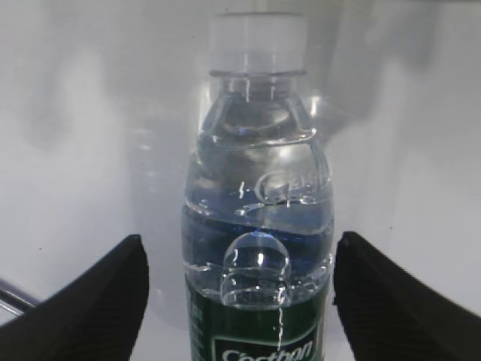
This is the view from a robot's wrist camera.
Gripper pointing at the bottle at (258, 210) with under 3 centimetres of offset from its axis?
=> yes
